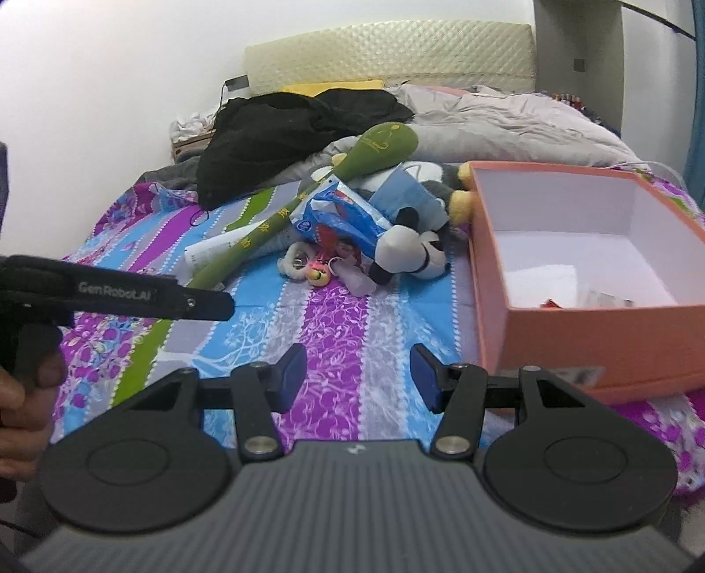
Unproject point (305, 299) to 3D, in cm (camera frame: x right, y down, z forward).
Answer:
(-7.0, 3.3, 42.0)

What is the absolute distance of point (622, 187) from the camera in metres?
0.397

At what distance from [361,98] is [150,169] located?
4.437 ft

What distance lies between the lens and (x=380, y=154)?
19.21 inches

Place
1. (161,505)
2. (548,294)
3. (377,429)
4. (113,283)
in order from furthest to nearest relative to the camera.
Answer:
1. (548,294)
2. (377,429)
3. (113,283)
4. (161,505)

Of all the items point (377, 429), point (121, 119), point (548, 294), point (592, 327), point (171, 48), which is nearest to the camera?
point (592, 327)

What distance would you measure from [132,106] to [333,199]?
1735 mm

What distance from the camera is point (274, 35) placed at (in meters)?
1.662

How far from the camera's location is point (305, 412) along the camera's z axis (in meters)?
0.279

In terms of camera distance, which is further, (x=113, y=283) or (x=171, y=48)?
(x=171, y=48)

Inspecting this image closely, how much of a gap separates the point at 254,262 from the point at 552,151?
724 mm

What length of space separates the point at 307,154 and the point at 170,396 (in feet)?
2.407

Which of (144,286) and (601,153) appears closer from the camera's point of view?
(144,286)

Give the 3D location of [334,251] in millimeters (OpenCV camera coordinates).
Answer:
(-35, -30, 459)

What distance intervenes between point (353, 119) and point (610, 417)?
0.840 m

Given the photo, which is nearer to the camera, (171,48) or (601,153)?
(601,153)

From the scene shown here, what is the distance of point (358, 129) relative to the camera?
75.0 centimetres

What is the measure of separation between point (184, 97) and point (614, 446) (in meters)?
2.338

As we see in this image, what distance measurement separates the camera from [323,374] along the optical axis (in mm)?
314

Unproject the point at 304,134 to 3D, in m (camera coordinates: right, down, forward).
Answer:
(-0.128, -0.322, 0.705)

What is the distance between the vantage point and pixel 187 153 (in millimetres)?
1064

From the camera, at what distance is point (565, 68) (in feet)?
4.904

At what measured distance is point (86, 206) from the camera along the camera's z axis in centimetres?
115.0
